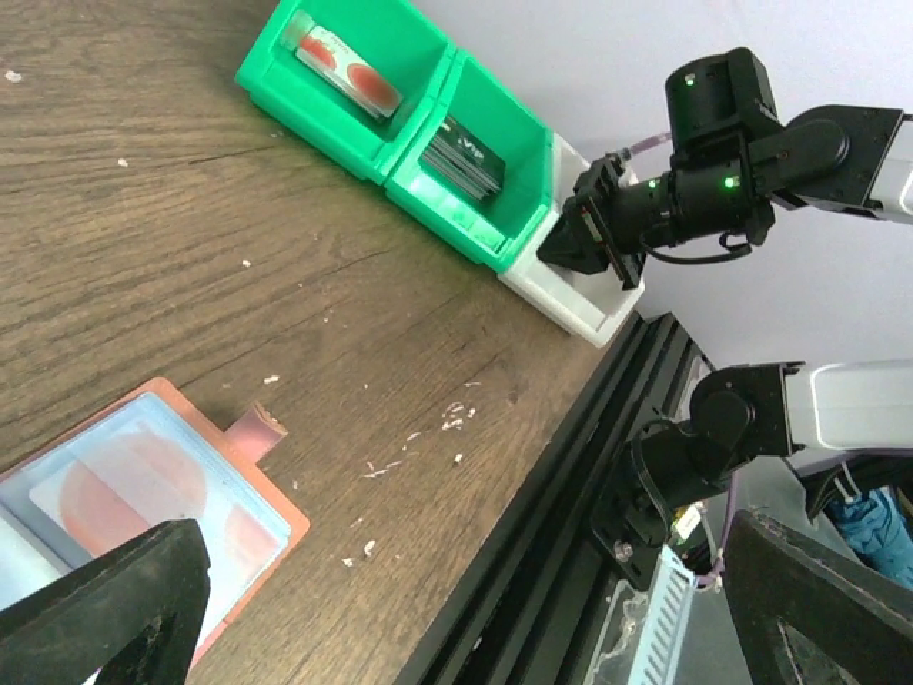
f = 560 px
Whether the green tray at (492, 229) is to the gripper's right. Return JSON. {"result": true}
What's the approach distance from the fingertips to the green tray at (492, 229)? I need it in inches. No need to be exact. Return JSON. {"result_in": 15}
